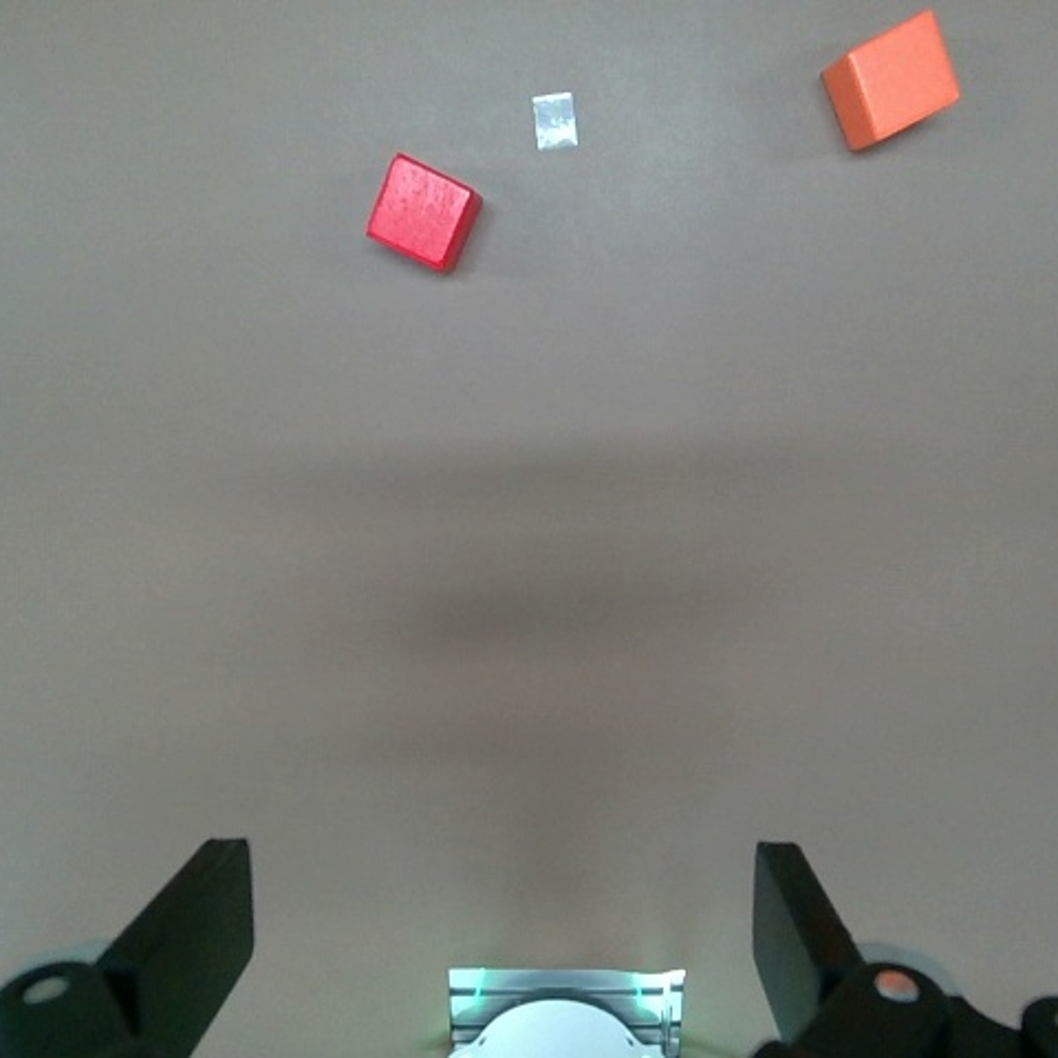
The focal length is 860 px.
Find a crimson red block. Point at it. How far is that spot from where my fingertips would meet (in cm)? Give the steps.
Where the fingertips would meet: pixel (506, 861), depth ≈ 16.4 cm
Crimson red block: pixel (424, 214), depth ≈ 48.3 cm
Forward = object depth - fingertip depth = 48.3 - 16.4 = 31.9 cm
Right of the fingertips ≈ -6.7 cm
Down from the fingertips ≈ -24.6 cm
Straight-line distance = √(forward² + right² + down²) = √(31.9² + (-6.7)² + (-24.6)²) = 40.8 cm
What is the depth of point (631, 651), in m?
0.615
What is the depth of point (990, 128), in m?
0.512
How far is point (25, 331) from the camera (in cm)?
55.3
